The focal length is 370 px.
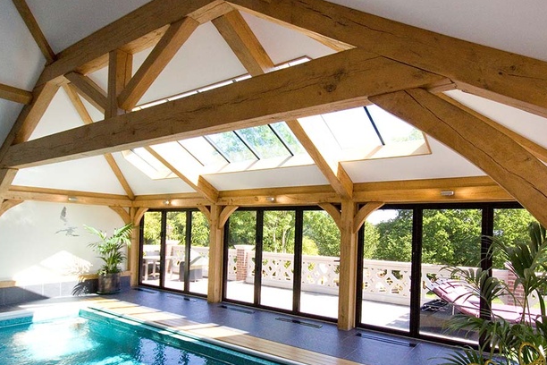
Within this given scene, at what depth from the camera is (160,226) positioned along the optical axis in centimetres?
1075

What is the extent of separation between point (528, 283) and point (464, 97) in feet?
6.79

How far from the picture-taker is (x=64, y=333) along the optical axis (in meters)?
6.79

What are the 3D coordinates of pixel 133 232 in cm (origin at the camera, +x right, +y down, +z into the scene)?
(-383, 142, 1083)

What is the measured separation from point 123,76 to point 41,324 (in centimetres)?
538

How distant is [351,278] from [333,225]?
4.40 ft

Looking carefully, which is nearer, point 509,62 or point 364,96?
point 509,62

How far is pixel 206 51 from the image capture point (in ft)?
16.3

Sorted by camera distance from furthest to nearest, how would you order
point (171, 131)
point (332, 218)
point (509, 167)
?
point (332, 218)
point (171, 131)
point (509, 167)

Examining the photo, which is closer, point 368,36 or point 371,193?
point 368,36

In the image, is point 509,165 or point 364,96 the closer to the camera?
point 509,165

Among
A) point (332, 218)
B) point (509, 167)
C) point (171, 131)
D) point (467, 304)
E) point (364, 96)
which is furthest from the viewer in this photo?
point (332, 218)

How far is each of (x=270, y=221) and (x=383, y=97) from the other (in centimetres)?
575

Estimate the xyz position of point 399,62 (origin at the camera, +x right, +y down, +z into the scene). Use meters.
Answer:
(0.90, -0.84, 2.63)

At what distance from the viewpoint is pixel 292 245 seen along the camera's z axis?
7815mm

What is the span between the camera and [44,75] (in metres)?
6.42

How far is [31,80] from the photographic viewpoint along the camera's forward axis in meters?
6.59

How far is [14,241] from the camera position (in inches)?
353

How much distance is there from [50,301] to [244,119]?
301 inches

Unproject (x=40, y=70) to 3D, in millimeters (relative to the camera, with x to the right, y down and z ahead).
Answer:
(-3582, -1713, 6463)

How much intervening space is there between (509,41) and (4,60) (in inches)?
266

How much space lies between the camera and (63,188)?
9.50 metres

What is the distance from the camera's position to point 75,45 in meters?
5.85
